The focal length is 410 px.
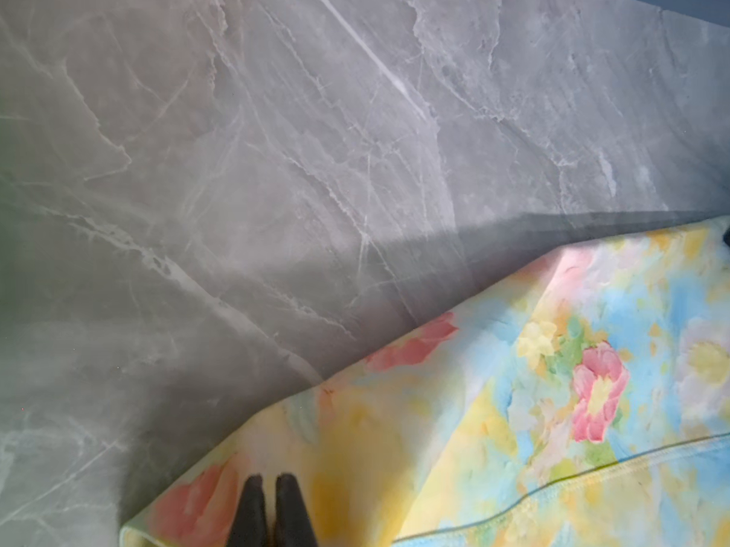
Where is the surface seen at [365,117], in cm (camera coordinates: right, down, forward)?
(-0.1, -6.3, 17.9)

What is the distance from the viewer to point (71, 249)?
117 mm

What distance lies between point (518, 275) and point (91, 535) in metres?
0.202

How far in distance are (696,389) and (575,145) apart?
0.155 metres

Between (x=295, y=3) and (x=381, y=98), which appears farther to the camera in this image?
(x=381, y=98)

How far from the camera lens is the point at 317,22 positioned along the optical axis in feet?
0.549

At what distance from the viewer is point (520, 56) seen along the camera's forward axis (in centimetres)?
22.9

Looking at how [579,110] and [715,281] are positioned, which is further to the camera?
[715,281]

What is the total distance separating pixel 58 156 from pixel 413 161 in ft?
0.469

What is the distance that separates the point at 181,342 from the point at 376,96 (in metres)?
0.127

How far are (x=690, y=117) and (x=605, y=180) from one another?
0.092 metres

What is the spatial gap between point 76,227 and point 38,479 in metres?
0.077

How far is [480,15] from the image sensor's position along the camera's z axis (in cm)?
21.5

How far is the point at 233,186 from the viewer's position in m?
0.147

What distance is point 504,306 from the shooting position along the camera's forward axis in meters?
0.192

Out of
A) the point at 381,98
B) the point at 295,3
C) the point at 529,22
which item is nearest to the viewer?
the point at 295,3

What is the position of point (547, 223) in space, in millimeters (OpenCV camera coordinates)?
(90, -24, 235)

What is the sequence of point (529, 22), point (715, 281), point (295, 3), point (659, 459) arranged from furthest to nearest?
point (715, 281), point (659, 459), point (529, 22), point (295, 3)

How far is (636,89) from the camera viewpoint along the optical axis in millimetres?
277

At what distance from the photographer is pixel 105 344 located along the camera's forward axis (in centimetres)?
12.2

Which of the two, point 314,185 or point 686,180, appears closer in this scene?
point 314,185

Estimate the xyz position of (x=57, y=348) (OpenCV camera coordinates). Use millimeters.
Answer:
(-100, 23, 114)

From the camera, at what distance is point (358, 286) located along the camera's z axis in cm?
17.5
